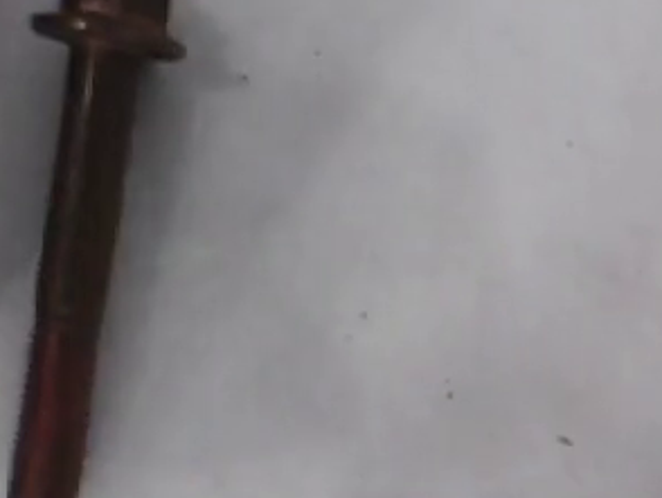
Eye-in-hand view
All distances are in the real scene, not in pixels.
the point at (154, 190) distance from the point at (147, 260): 1.1 centimeters
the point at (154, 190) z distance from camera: 17.4 centimeters
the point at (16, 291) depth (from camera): 17.0 centimeters
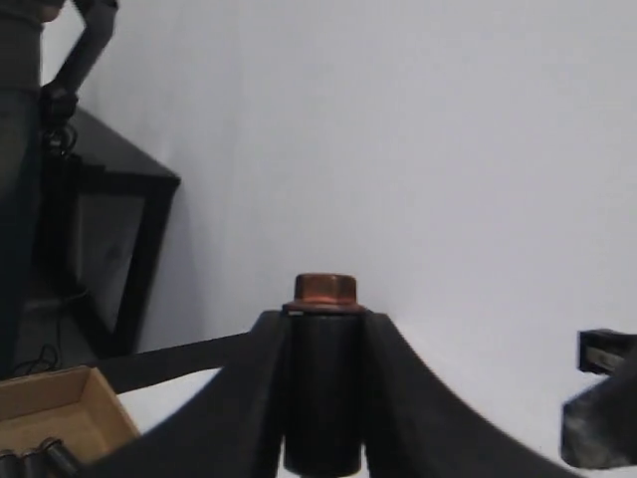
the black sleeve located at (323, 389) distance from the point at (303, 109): 99.4 centimeters
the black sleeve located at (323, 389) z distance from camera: 10.7 centimeters
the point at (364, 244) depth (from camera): 95.2 centimeters
